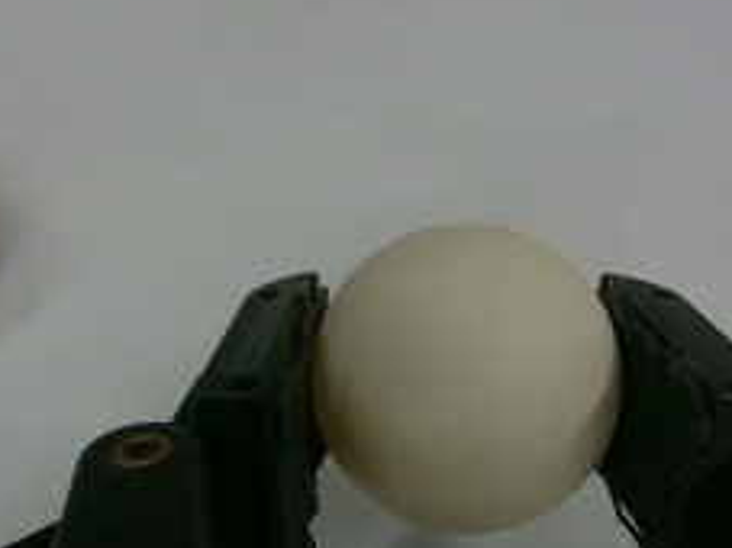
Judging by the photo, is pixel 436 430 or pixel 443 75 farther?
pixel 443 75

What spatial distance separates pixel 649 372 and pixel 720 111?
0.153 metres

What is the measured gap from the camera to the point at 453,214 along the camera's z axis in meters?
0.177

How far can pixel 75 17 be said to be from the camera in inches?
8.57

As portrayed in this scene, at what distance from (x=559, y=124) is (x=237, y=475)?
6.12 inches

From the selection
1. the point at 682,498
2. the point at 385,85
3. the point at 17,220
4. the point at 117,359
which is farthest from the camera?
the point at 385,85

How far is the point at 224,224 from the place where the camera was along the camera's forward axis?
0.176 meters

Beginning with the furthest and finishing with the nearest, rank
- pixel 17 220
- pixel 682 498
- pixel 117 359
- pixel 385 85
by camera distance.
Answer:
pixel 385 85 → pixel 17 220 → pixel 117 359 → pixel 682 498

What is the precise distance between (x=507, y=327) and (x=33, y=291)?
0.130 meters

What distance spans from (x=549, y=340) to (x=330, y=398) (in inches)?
0.99

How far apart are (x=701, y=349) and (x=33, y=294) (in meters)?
0.146

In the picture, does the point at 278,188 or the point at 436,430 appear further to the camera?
the point at 278,188

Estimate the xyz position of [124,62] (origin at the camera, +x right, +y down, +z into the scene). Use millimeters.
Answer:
(-69, -60, 207)

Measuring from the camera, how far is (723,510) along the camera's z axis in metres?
0.064

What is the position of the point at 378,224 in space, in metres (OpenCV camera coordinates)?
(0.003, -0.012, 0.176)

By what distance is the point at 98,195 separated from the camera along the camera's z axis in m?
0.181

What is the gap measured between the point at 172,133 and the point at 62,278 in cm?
5.0

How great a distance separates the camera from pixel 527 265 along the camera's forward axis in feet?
0.258

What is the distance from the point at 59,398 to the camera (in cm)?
15.1

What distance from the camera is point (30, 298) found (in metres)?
0.164

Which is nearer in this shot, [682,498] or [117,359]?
[682,498]

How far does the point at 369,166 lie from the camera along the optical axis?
18.6cm

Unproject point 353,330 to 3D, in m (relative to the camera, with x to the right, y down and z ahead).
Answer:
(-0.001, 0.006, 0.078)
